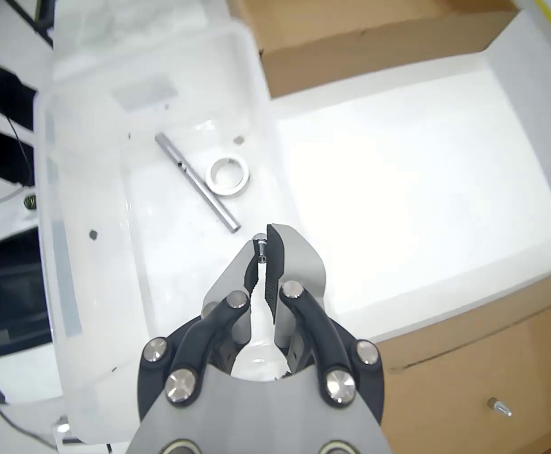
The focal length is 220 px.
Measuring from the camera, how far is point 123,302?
0.232 metres

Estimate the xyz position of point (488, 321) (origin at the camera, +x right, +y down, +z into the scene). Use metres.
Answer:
(0.204, 0.091, 0.197)

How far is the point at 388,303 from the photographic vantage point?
0.231 metres

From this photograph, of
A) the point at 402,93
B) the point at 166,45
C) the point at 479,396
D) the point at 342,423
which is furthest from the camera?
the point at 402,93

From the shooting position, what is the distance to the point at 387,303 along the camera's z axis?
231 millimetres

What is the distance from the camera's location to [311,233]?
24.4 cm

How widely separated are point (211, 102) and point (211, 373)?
0.876 feet

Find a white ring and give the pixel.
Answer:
(226,176)

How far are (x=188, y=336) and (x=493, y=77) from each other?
0.462m

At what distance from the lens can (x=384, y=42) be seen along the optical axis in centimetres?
22.8

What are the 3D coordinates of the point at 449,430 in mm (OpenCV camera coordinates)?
(182, 211, 205)

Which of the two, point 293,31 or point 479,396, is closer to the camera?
point 479,396

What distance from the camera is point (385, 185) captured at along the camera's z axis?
0.254 metres

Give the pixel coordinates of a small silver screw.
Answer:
(262, 251)

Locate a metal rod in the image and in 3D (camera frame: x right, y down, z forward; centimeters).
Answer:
(198,183), at (-9.1, -4.8, 24.9)

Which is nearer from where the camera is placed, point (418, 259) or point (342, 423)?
point (342, 423)

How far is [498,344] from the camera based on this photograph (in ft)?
0.710

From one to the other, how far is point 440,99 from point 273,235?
320mm

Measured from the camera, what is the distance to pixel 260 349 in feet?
0.733

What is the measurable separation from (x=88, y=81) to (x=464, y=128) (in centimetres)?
42.0
